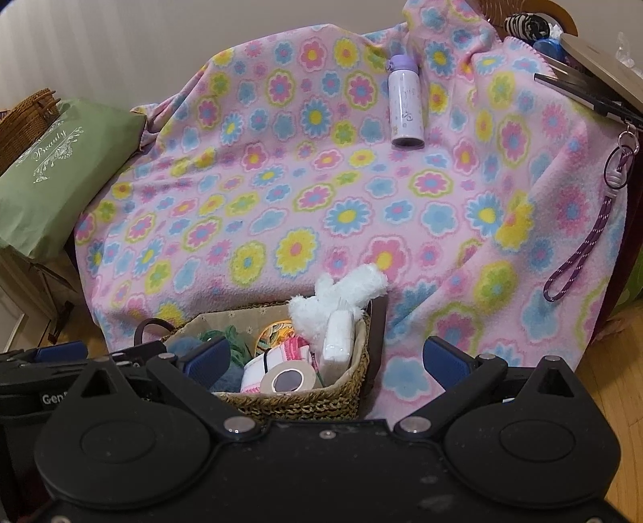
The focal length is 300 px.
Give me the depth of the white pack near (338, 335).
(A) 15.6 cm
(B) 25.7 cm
(B) 25.7 cm
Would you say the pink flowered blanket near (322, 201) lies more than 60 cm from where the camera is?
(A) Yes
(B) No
(B) No
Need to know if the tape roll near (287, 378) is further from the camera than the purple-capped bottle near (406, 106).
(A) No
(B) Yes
(A) No
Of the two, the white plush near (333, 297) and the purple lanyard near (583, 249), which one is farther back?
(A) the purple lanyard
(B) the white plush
(B) the white plush
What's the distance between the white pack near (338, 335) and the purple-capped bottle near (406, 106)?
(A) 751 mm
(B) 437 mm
(B) 437 mm
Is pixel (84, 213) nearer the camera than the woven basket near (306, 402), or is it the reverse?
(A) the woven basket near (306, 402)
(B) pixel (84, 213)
(A) the woven basket near (306, 402)
